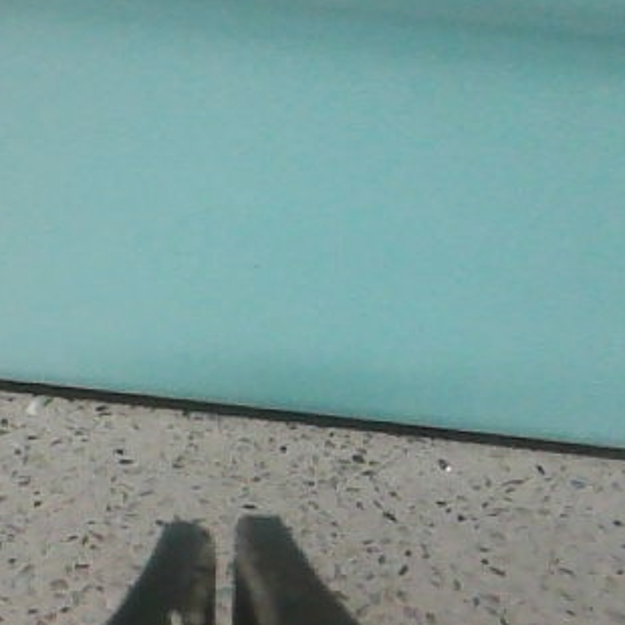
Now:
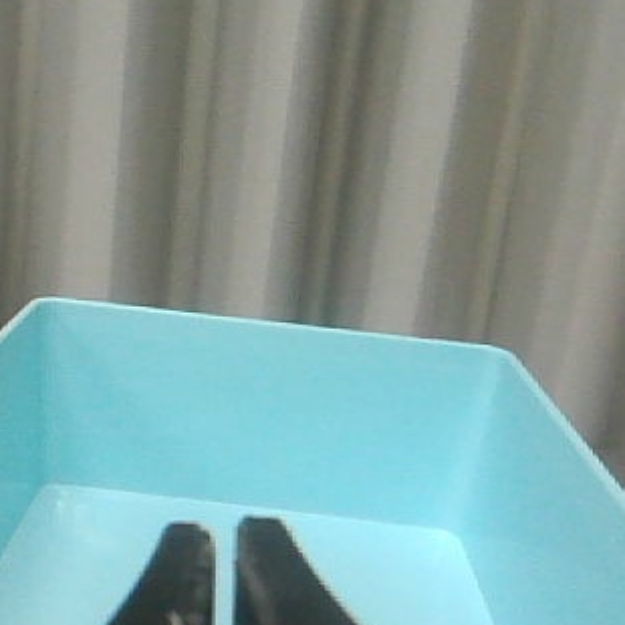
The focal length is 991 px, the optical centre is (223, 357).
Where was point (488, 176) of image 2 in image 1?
out of view
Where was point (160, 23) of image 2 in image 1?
out of view
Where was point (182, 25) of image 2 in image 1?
out of view
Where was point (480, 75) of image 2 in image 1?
out of view
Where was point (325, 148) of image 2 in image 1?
out of view
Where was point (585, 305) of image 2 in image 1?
out of view
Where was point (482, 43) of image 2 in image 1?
out of view
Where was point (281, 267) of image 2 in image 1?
out of view
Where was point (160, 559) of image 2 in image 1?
on the gripper
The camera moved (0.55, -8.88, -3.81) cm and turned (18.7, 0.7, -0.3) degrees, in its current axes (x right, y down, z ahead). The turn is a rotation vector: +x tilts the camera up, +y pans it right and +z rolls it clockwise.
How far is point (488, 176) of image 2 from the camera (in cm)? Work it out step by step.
In image 1: out of view, so can't triangulate
Depth ≈ 67.2 cm
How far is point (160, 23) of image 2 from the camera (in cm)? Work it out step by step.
In image 1: out of view, so can't triangulate
Depth ≈ 63.7 cm
